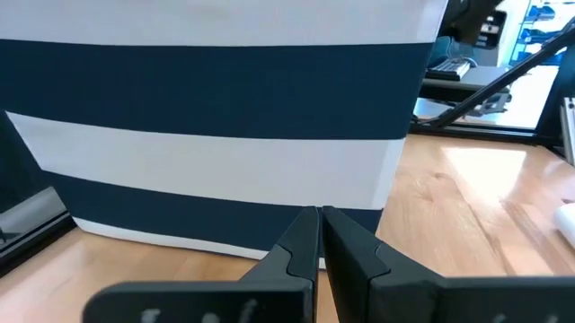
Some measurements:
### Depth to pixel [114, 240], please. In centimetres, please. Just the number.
34.4

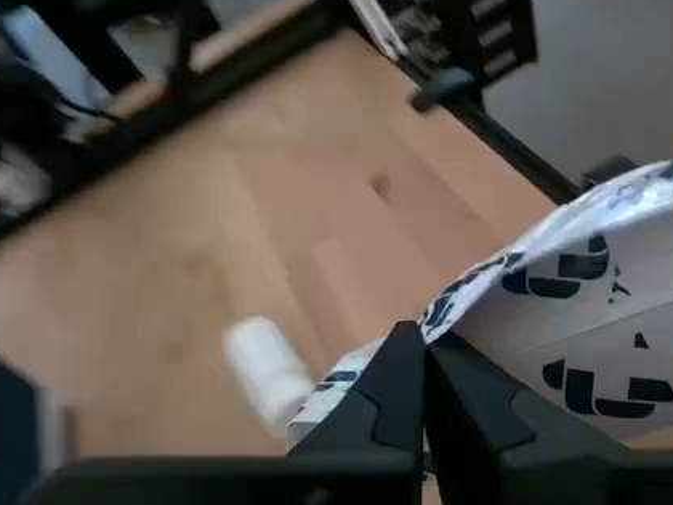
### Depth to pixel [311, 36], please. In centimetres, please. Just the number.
58.9

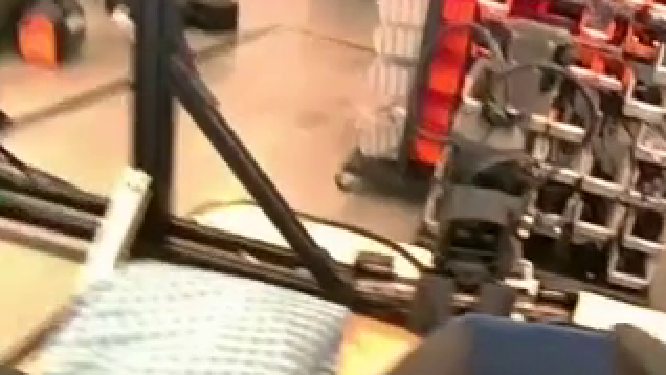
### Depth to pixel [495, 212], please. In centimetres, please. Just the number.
50.8

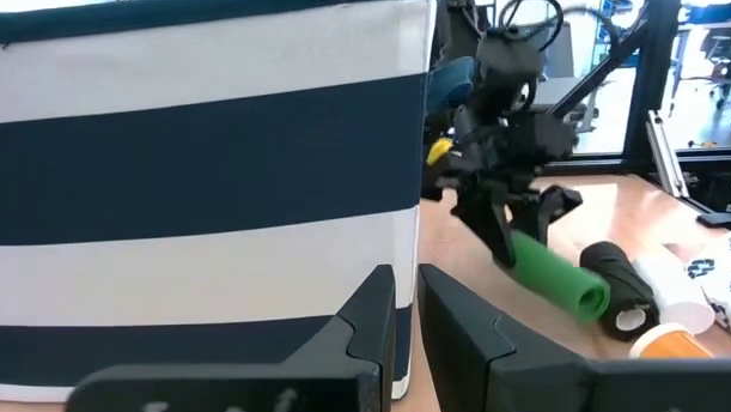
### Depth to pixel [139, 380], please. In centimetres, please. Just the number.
3.5

